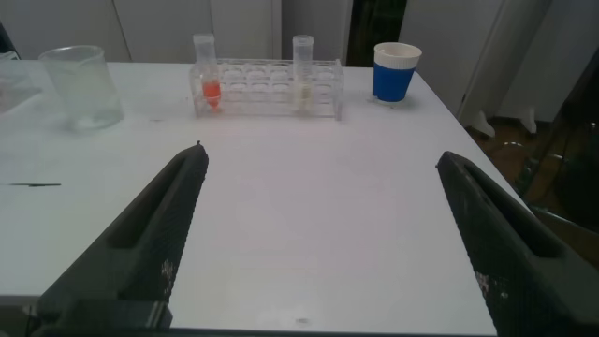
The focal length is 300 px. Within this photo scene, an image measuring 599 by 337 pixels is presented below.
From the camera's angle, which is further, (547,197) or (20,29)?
(547,197)

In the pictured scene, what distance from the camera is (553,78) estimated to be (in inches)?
66.58

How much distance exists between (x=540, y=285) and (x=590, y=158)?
164.6 centimetres

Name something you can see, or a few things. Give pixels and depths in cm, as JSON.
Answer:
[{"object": "white-pigment tube", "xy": [303, 72], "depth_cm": 47.2}]

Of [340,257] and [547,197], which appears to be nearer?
[340,257]

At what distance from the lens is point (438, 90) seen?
1603 millimetres

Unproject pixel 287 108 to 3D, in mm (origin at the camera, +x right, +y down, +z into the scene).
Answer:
(-15, -106, 507)

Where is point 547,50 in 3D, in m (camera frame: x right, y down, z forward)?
(1.347, -0.656, 1.620)

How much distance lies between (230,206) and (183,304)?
116 millimetres

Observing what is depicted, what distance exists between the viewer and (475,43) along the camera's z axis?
142.2 centimetres

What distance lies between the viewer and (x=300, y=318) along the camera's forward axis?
0.247 metres

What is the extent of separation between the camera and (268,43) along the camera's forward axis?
1100 mm

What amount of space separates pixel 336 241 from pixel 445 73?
1.538 metres

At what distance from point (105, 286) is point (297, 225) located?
264 millimetres

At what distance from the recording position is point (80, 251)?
0.962ft

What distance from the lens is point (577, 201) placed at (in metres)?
1.261

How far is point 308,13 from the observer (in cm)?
119.9

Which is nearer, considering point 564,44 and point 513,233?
point 513,233
